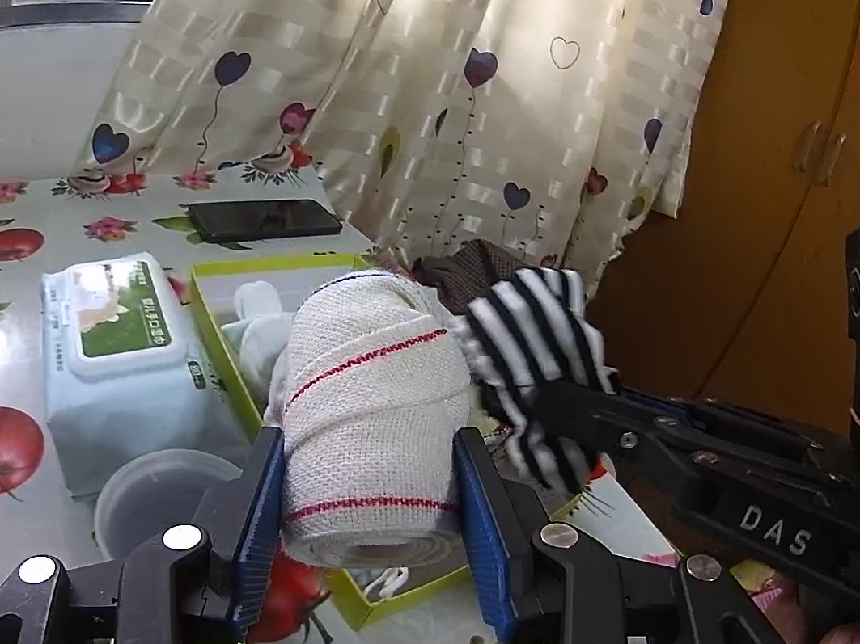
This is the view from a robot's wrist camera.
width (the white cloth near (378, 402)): 4 centimetres
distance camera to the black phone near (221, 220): 50 centimetres
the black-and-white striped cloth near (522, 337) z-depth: 17 centimetres
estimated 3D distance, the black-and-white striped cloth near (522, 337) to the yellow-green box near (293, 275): 27 centimetres
